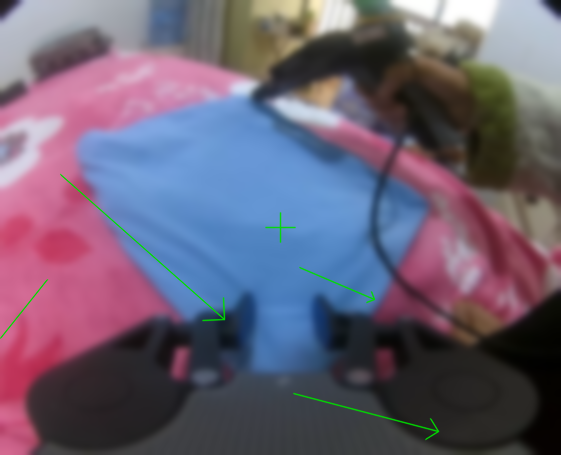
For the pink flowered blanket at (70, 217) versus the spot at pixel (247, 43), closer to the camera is the pink flowered blanket at (70, 217).
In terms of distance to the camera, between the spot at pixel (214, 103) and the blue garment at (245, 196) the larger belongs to the spot at pixel (214, 103).
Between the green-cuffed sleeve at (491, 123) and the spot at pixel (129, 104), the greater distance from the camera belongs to the spot at pixel (129, 104).
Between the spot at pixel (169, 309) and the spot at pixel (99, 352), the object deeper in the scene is the spot at pixel (169, 309).
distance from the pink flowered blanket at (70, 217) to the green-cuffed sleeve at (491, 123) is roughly 37cm
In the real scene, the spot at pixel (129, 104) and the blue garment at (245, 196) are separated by 28cm, point to point.
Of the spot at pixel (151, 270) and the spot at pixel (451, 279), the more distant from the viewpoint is the spot at pixel (451, 279).
